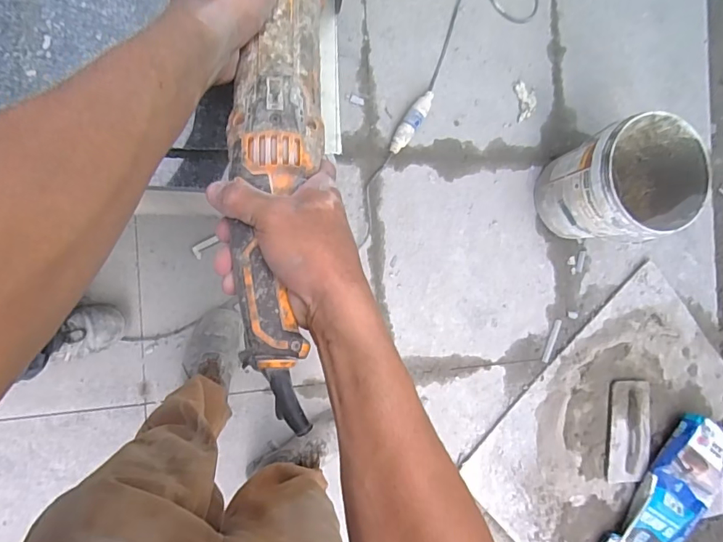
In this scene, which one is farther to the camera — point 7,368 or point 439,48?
point 439,48

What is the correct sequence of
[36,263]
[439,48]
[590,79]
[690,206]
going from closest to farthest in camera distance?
[36,263] → [690,206] → [439,48] → [590,79]

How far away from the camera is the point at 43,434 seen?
1037mm

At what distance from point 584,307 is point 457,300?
1.356ft

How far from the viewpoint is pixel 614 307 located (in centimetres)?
139.9

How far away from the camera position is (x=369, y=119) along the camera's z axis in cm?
121.2

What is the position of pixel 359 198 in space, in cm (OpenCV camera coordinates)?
(-0.6, -19.1, 120.9)

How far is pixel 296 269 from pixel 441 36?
1.180 meters

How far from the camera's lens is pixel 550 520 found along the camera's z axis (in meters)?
1.359

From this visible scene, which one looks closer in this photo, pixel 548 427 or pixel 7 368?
pixel 7 368

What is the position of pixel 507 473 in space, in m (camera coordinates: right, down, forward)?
(0.417, 0.579, 1.320)

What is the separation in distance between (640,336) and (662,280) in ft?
0.628

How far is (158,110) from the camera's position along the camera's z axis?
0.244 metres

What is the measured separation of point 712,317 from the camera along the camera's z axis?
1.500 metres

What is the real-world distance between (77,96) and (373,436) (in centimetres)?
23.2

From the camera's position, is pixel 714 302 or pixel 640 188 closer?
pixel 640 188

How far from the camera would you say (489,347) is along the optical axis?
1.325 metres

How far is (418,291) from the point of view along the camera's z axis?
1.263 meters

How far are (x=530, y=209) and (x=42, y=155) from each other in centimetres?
131.3

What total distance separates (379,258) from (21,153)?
1.062 m

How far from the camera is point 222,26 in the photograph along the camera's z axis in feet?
0.913

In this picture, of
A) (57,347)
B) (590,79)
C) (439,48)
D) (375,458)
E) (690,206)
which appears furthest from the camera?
(590,79)

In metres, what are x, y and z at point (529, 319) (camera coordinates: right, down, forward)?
(0.491, 0.143, 1.350)
